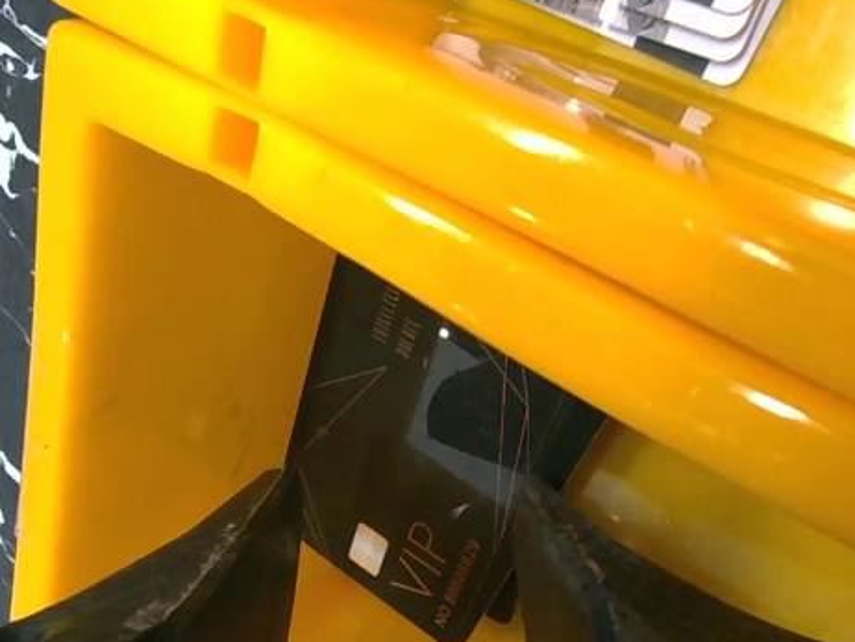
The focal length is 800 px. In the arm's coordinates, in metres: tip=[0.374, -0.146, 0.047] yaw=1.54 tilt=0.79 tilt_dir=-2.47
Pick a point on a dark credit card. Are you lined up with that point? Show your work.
Dark credit card: at (432, 422)
Spot straight below the gripper: (447, 464)
Error right in the image ≈ -0.004 m
Error up in the image ≈ 0.008 m
Image right, in the arm's axes = (cos(yaw), sin(yaw)) = (cos(1.54), sin(1.54)) = (0.031, 1.000)
Image up, in the arm's axes = (-sin(yaw), cos(yaw)) = (-1.000, 0.031)
Move = error right · image right + error up · image up = -0.004 · (0.031, 1.000) + 0.008 · (-1.000, 0.031) = (-0.008, -0.004) m
New position = tip + move = (0.374, -0.146) + (-0.008, -0.004) = (0.366, -0.150) m
Length of the move = √((-0.008)² + (-0.004)²) = 0.009 m
Lined up (within 0.02 m)? 0.009 < 0.02, so yes
